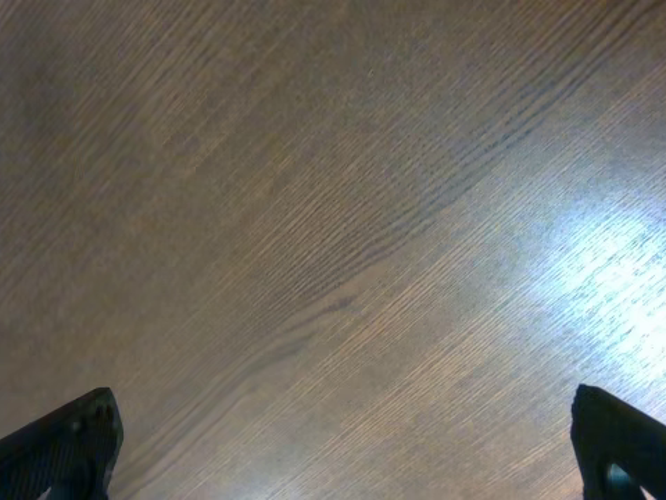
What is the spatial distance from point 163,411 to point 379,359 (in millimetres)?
166

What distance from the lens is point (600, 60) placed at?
0.268m

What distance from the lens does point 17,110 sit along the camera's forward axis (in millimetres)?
285

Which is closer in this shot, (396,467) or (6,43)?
(6,43)

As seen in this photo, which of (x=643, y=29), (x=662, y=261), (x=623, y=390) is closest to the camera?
(x=643, y=29)

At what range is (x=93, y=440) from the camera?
0.087 meters

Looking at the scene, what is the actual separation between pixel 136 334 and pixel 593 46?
351 millimetres

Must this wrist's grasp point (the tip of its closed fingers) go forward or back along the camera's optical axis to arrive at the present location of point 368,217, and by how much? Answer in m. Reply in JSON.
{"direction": "forward", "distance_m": 0.200}

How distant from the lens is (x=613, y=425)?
78mm

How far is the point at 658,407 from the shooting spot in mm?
322

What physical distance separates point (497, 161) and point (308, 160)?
4.71 inches

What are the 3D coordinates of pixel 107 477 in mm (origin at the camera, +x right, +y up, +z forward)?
(-47, -47, 93)

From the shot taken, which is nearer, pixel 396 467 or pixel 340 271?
pixel 340 271

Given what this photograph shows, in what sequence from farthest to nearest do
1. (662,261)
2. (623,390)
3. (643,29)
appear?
(623,390) > (662,261) > (643,29)

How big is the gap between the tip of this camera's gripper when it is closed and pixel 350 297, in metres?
0.214

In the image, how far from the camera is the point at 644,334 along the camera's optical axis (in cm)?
30.9

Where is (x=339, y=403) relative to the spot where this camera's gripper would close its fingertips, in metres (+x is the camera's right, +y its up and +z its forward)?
(0.004, -0.077, 0.233)

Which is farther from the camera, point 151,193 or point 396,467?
point 396,467

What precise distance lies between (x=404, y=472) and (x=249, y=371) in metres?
0.142

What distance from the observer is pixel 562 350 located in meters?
0.313

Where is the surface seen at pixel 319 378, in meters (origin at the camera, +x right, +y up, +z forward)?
(-0.009, -0.092, 0.324)

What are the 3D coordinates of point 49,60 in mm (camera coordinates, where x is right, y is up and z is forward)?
(-176, 118, 277)

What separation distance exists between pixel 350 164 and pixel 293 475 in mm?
238

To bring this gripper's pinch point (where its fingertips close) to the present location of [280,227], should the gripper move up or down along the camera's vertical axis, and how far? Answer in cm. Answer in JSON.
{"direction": "up", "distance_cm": 5.0}

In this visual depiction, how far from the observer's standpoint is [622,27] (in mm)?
263

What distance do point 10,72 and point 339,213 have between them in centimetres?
22.4

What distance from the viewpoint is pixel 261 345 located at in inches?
12.56
